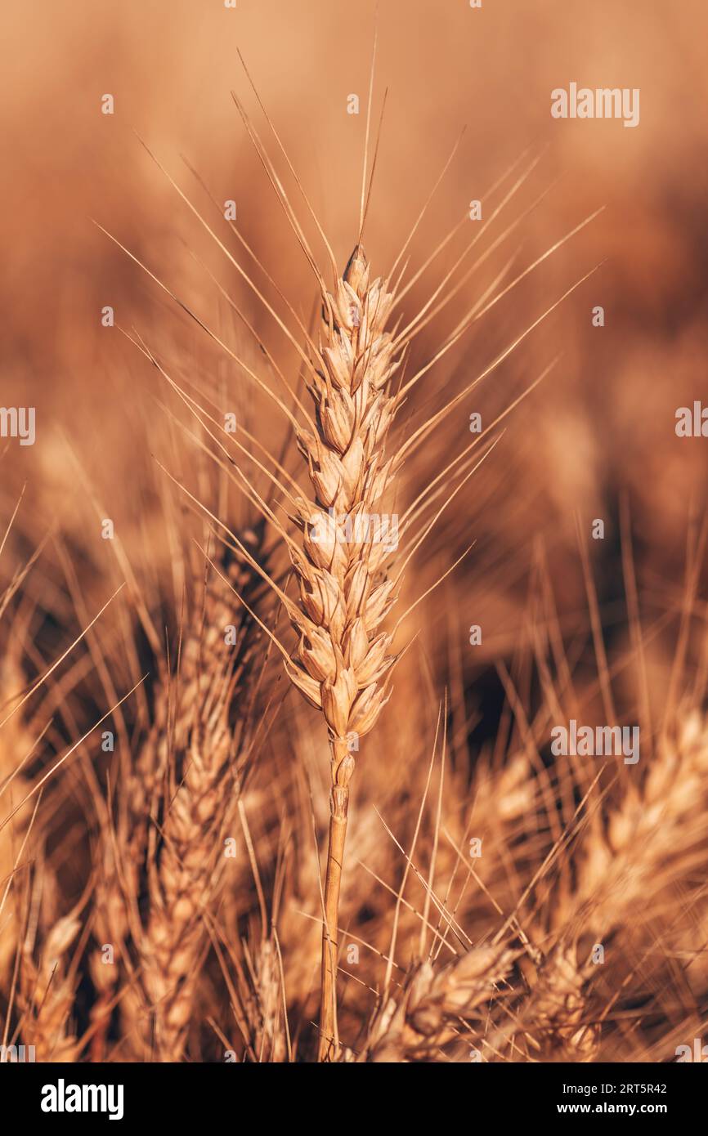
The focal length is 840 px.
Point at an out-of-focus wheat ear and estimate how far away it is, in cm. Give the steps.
Pixel: (197, 801)
Edges: (160, 1060), (247, 533)
Size in the image = sqrt((247 - 160)**2 + (1060 - 533)**2) = 534 px
Actual size ~ 10.5 cm
Depth = focal length * actual size / size in the image = 840 * 10.5 / 534 = 16.5 cm
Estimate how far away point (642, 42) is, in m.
0.212
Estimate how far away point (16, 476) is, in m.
0.218
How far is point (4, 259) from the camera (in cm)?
22.5
